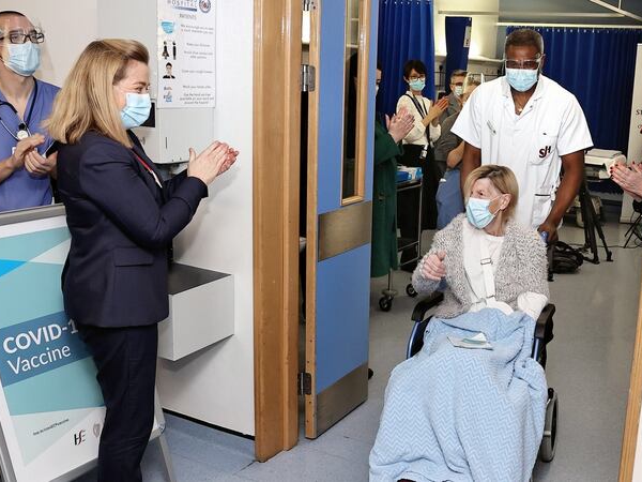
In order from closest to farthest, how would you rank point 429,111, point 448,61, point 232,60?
point 232,60 → point 429,111 → point 448,61

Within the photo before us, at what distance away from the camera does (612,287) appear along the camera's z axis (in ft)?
18.8

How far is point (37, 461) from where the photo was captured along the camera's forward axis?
7.96ft

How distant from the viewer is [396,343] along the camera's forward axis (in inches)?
173

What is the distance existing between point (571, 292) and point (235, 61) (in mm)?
3606

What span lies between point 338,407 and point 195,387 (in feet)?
2.05

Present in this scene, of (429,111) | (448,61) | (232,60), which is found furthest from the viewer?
(448,61)

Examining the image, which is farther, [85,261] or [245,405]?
[245,405]

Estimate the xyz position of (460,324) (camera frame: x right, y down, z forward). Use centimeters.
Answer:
(51, 31, 282)

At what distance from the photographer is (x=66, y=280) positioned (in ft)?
7.76

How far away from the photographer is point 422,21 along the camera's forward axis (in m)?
7.95

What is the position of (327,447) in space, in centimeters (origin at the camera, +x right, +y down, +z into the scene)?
(3, 84, 316)

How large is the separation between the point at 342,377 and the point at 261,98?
4.26 ft

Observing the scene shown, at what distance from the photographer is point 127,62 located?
228 centimetres

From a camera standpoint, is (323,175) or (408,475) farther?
(323,175)

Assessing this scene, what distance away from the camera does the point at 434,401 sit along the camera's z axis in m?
2.54

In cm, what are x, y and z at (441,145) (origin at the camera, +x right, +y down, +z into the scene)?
(90, -72, 574)

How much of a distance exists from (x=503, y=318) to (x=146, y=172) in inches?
53.0

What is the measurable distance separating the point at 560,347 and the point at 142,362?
278 centimetres

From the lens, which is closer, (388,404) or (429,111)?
(388,404)

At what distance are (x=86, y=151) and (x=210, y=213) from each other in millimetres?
895

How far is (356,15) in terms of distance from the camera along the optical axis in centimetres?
318

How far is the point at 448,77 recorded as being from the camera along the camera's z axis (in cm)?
920
